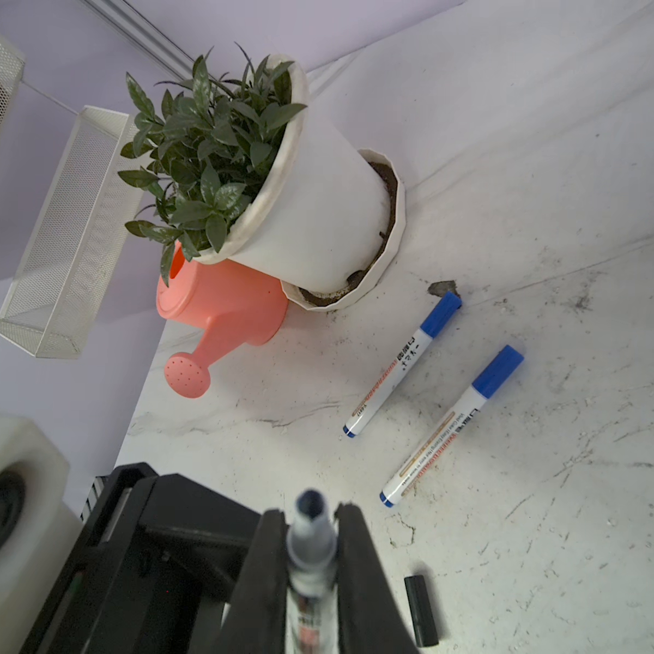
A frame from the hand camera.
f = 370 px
- the blue-ended pen at (403,362) ahead of fingertips along the gripper's pointing direction: 0.180 m
- alignment offset from the gripper axis to the black cap at (425,632): right: 0.072 m; down: 0.176 m
- the blue cap at (450,301) depth (from camera): 0.272 m
- sideways offset of the blue-ended pen at (403,362) from fingertips: right: 0.072 m
- sideways offset of the blue cap at (450,301) from fingertips: right: 0.104 m
- axial distance tip to the black cap at (425,632): 0.061 m
